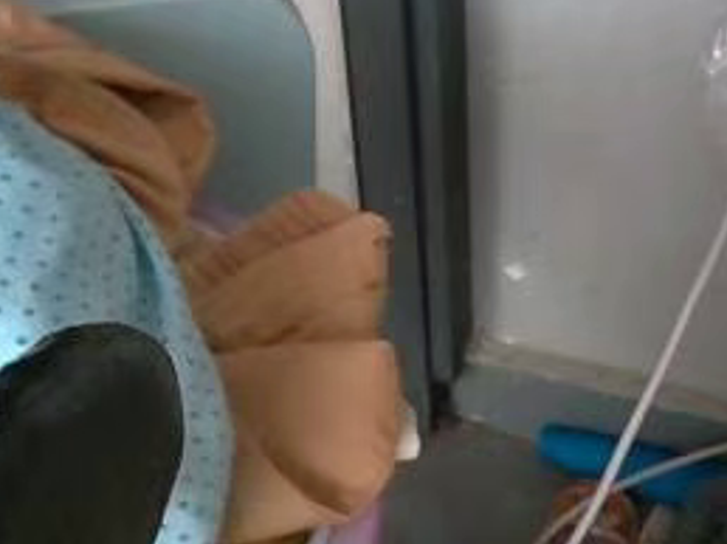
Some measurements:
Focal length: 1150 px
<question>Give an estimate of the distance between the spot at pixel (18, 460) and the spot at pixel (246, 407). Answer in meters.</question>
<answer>0.27</answer>
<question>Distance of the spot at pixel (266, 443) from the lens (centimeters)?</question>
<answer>34</answer>
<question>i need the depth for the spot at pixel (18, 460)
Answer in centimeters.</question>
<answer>8</answer>
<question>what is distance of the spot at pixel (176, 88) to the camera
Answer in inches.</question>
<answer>18</answer>
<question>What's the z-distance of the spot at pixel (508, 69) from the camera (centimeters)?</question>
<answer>87</answer>
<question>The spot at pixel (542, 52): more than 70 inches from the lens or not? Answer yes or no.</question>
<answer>no</answer>
